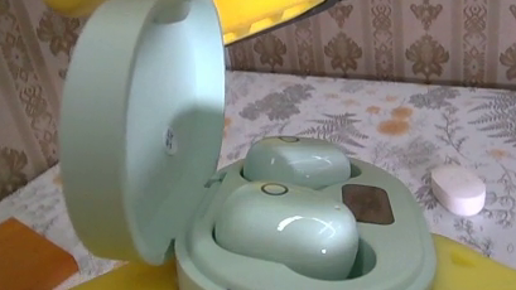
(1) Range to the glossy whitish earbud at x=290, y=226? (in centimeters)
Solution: 6.6
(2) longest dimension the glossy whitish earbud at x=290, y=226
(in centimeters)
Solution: 2.0
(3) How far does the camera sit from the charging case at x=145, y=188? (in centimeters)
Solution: 6.5
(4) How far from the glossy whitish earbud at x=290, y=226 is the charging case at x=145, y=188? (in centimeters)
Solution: 2.0
